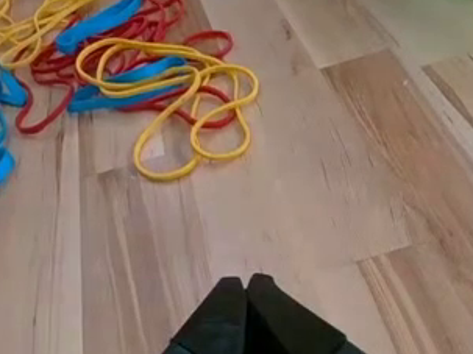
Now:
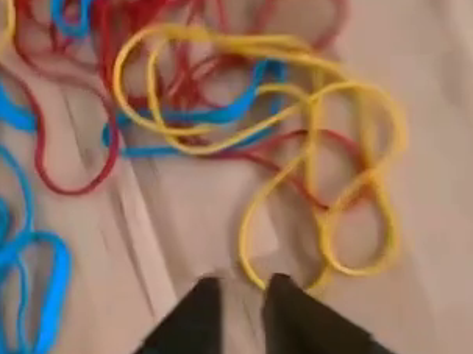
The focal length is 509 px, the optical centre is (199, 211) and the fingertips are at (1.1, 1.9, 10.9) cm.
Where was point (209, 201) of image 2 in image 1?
[123, 136]
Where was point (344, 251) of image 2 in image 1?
[210, 146]
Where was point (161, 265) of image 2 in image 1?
[76, 168]
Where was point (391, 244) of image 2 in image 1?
[246, 141]
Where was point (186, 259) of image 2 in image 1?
[95, 164]
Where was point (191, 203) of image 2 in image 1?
[109, 136]
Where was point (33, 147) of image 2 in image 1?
[18, 114]
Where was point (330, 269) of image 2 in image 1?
[196, 156]
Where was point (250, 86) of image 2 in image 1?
[163, 66]
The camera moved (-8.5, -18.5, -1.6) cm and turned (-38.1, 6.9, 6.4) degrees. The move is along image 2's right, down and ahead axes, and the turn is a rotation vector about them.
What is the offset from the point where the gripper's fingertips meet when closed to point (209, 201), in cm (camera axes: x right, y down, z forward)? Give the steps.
In image 1: (123, 136)
Lens distortion: small
With the camera's turn undone = (123, 136) rotated by (38.1, -6.9, -6.4) degrees = (-29, -316)
Shift in y = -316 - 201 = -517 px
Pixels from centre = -316 - 211 = -527 px
Depth = (focal length · move down - pixels from centre · move ahead) / shift = (509 · (-18.5) - (-527) · (-1.6)) / (-517) = (-9416.5 - 843.2) / (-517) = -10259.7 / (-517) = 19.8 cm
Right of the camera = (x - centre x) · depth / focal length = (209 - 199) · 19.8 / 509 = 0.4 cm
Down from the camera = (y - centre y) · depth / focal length = (201 - 211) · 19.8 / 509 = -0.4 cm
Offset = (right, down, depth) - fingertips = (0.4, -0.4, 19.8) - (1.1, 1.9, 10.9) = (-0.7, -2.3, 8.9) cm
Between the fingers? no
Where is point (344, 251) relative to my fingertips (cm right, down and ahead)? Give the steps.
In image 1: (210, 146)
Lens distortion: small
With the camera's turn undone = (210, 146) rotated by (38.1, -6.9, -6.4) degrees = (102, -304)
Shift in y = -304 - 251 = -555 px
Pixels from centre = -304 - 211 = -515 px
Depth = (focal length · move down - pixels from centre · move ahead) / shift = (509 · (-18.5) - (-515) · (-1.6)) / (-555) = (-9416.5 - 824) / (-555) = -10240.5 / (-555) = 18.5 cm
Right of the camera = (x - centre x) · depth / focal length = (344 - 199) · 18.5 / 509 = 5.3 cm
Down from the camera = (y - centre y) · depth / focal length = (251 - 211) · 18.5 / 509 = 1.5 cm
Offset = (right, down, depth) - fingertips = (5.3, 1.5, 18.5) - (1.1, 1.9, 10.9) = (4.2, -0.4, 7.6) cm
Between the fingers? no
